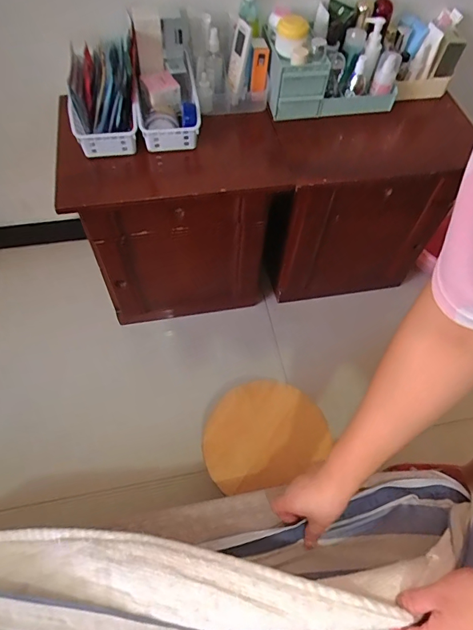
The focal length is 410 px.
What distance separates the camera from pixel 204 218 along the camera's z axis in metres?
0.86

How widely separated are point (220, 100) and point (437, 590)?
0.89 meters

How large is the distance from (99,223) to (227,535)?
0.60 meters

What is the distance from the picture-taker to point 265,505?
0.61m

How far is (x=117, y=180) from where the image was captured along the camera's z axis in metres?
0.82

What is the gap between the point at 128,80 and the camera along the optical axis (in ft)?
2.58

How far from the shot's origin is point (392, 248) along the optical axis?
105.0 centimetres

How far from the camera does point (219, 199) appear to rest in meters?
0.81

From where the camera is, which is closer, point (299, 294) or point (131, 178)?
point (131, 178)

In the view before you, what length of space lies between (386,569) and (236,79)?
2.958 ft

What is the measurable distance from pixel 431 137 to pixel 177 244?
0.64 metres

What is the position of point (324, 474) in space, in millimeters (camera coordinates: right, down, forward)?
(107, 195, 502)

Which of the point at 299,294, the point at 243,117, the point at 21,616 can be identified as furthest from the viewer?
the point at 299,294

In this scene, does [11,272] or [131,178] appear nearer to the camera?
[131,178]

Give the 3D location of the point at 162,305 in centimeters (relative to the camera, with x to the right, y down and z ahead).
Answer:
(-20.2, -2.6, 111.9)

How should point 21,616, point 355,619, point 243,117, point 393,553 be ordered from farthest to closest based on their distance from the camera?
point 243,117 > point 393,553 > point 21,616 > point 355,619

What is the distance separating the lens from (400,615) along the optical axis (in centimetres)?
40.7

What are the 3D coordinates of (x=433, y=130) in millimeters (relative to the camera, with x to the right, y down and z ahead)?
(461, -432, 962)

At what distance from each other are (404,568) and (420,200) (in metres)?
0.76

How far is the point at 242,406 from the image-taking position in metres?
0.80

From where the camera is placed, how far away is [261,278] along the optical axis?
1095mm

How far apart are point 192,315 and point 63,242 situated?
490 millimetres

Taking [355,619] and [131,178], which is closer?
[355,619]
